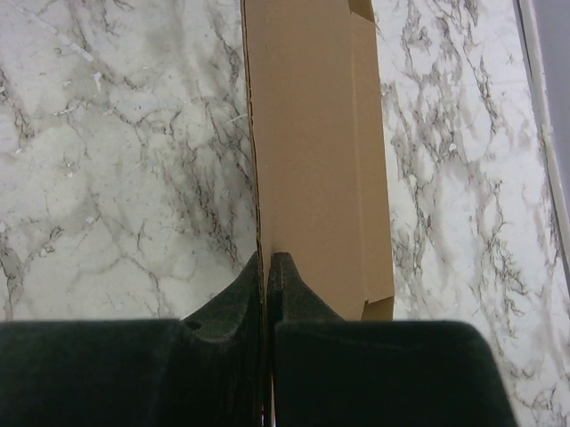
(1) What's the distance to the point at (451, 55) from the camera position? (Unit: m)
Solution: 0.437 m
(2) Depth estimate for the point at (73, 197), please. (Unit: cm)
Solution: 31.0 cm
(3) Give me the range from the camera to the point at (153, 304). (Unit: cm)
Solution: 32.2 cm
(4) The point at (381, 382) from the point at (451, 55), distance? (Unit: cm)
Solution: 50.1 cm
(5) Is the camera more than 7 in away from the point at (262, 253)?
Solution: no
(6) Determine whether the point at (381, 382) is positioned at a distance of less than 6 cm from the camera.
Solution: yes
